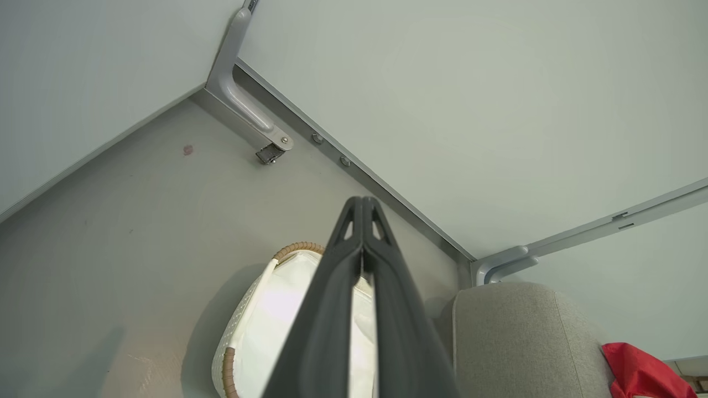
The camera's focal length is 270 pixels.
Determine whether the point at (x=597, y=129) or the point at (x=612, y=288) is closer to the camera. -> The point at (x=597, y=129).
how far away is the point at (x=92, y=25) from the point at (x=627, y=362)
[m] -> 0.845 m.
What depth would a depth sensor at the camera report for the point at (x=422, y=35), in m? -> 0.502 m.
